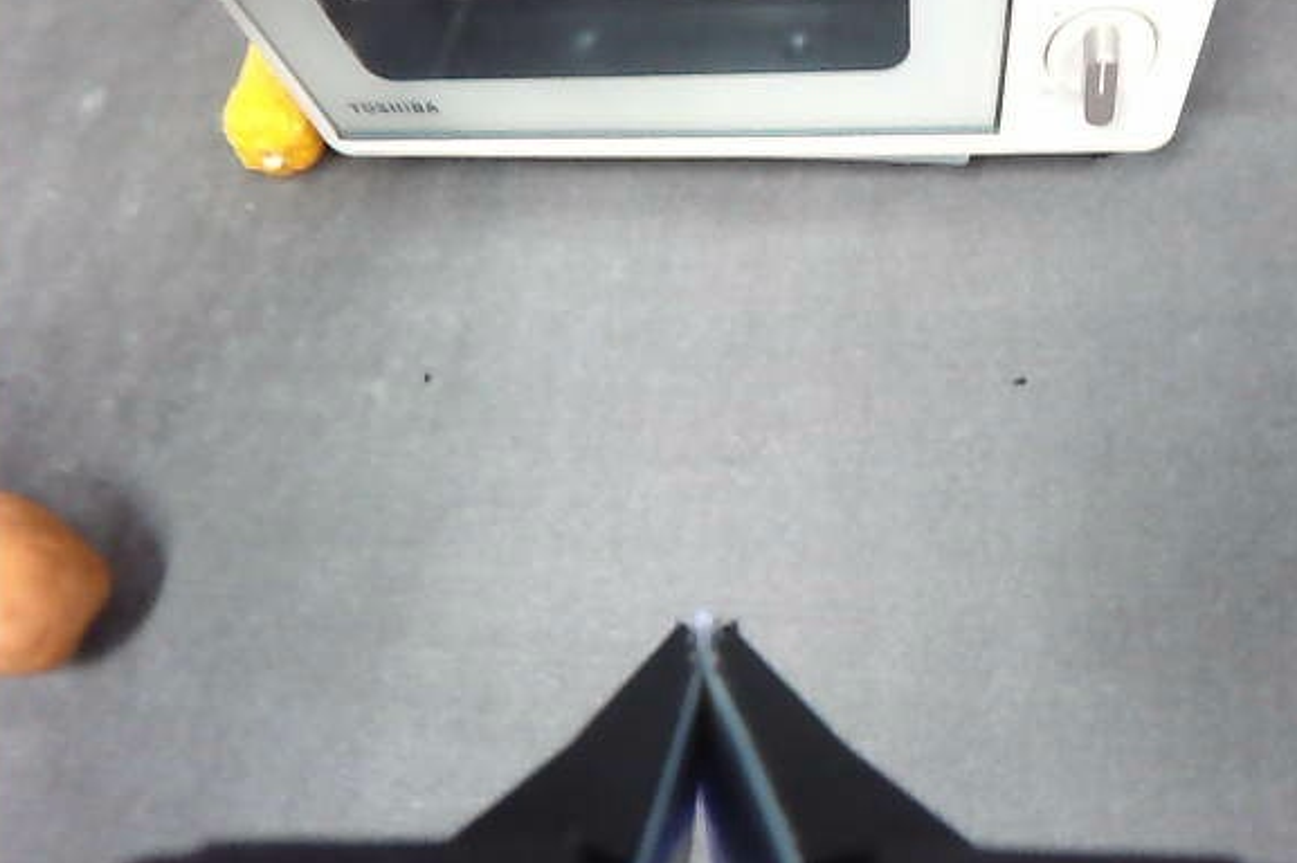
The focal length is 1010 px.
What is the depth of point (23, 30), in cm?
59.0
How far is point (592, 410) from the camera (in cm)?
41.8
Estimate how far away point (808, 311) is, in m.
0.422
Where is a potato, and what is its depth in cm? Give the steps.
Pixel: (23, 580)
Edge pixels: (44, 509), (44, 670)
Span in pixels = 670 - 509 = 161 px
Physical span ≈ 6.2 cm
Distance = focal length * physical span / span in pixels = 1010 * 6.2 / 161 = 38.9 cm
